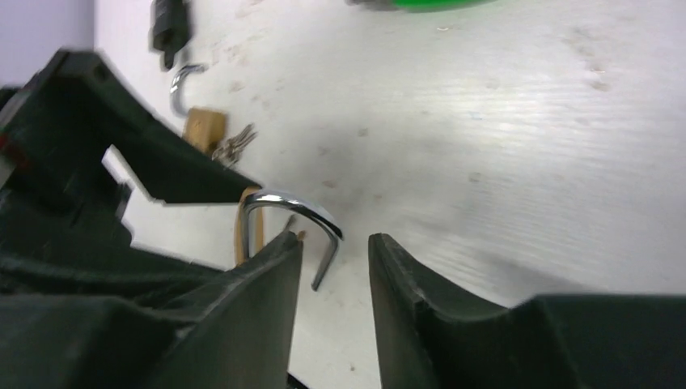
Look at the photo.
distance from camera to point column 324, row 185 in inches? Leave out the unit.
9.8

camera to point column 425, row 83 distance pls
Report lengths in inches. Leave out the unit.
7.6

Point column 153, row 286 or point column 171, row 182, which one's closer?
point column 153, row 286

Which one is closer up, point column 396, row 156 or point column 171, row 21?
point column 396, row 156

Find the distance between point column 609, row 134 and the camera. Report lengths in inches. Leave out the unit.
5.5

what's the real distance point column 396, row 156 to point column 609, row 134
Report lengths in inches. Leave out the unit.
4.0

